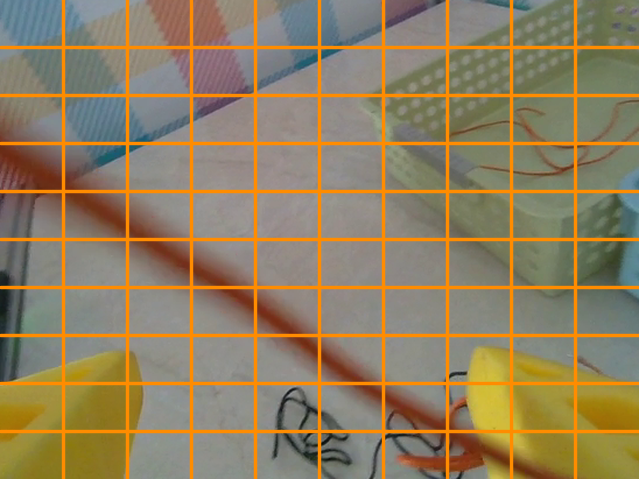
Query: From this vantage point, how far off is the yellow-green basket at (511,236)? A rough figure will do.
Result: 0.29 meters
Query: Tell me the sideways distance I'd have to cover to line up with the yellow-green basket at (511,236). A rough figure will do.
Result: right 0.13 meters
